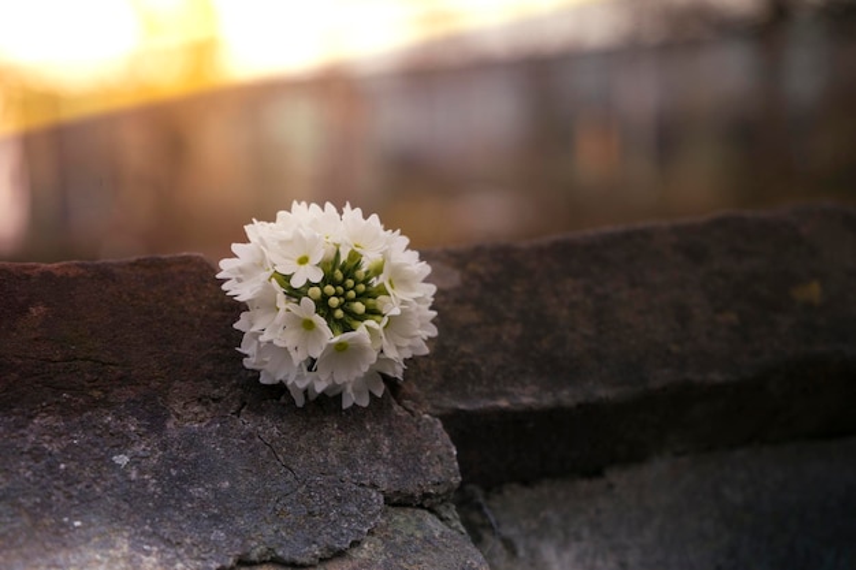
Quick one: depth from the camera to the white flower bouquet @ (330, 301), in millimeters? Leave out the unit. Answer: 363
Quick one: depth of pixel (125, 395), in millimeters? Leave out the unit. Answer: 374
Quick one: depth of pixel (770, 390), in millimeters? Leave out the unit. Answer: 455
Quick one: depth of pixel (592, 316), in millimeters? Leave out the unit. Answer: 455
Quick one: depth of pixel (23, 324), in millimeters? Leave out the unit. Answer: 382
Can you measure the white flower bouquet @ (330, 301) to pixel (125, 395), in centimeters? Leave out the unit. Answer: 6.6
